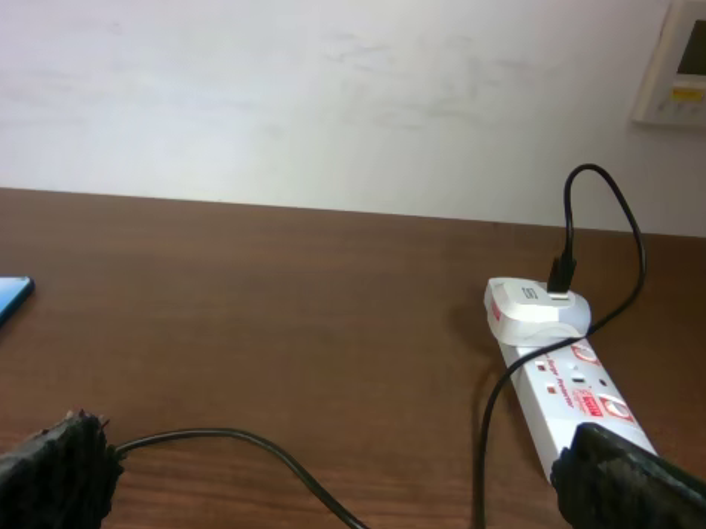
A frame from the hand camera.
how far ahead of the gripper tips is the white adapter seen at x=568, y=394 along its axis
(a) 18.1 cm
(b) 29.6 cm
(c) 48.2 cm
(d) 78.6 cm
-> a
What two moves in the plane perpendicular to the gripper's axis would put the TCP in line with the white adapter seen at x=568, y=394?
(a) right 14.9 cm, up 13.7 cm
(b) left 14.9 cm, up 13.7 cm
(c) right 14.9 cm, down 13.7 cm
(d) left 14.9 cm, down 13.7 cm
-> c
